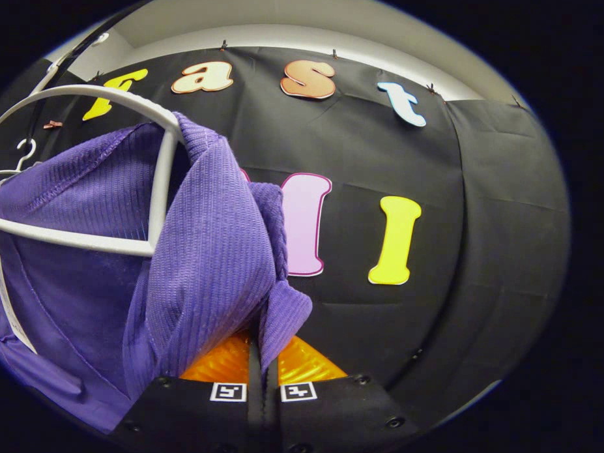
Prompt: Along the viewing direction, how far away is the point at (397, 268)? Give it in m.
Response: 0.506 metres

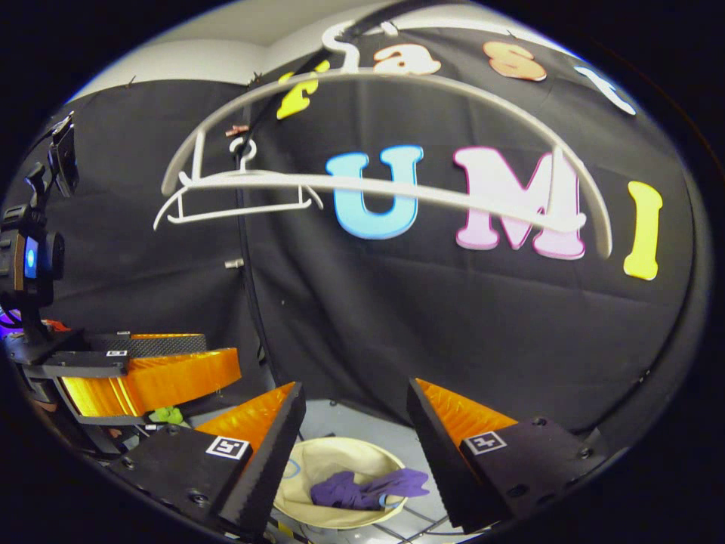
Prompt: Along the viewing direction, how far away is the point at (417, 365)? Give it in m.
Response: 0.709 metres

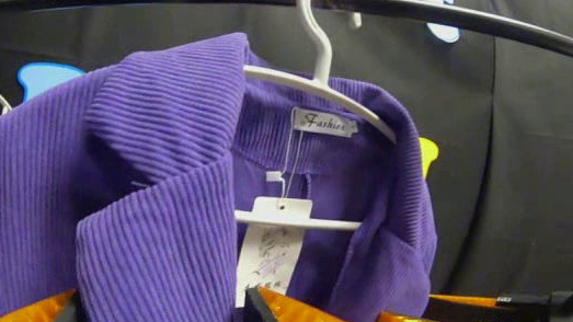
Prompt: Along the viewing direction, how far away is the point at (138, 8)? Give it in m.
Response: 0.659 metres

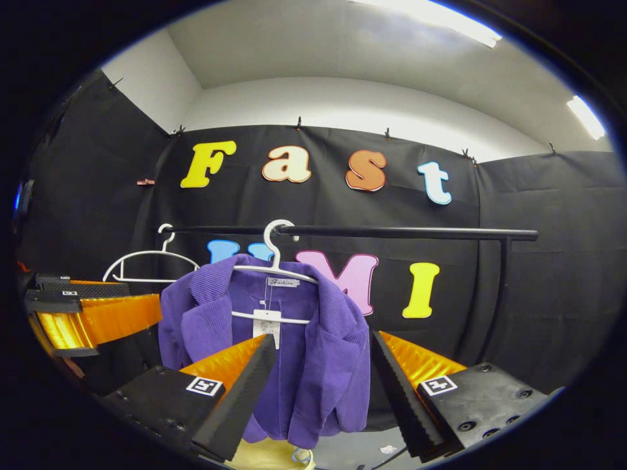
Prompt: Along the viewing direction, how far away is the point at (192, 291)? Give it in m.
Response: 0.267 metres

